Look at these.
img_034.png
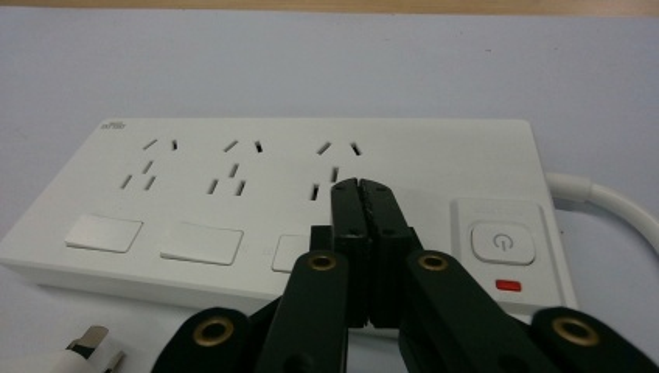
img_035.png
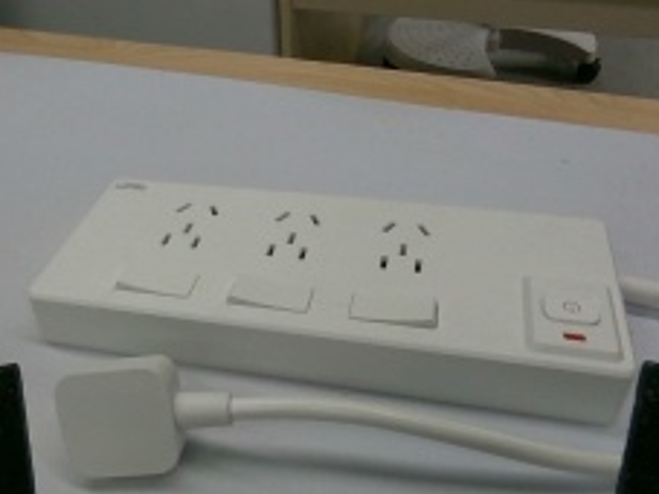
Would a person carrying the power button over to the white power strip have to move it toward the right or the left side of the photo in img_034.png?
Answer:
left
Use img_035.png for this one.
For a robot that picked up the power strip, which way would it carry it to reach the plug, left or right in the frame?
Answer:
left
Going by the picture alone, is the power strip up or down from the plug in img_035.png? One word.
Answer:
up
